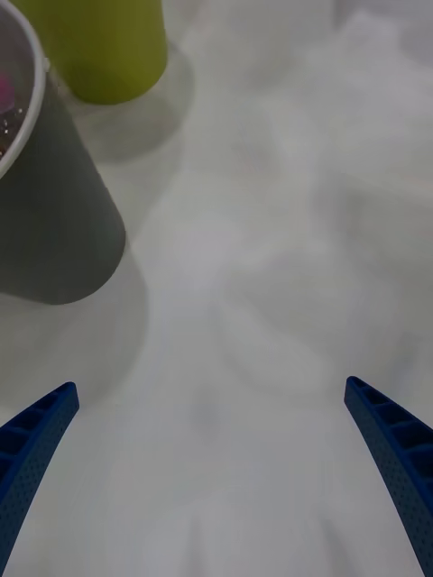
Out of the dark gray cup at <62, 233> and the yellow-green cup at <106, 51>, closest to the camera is the dark gray cup.
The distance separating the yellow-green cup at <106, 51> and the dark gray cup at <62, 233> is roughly 0.263m.
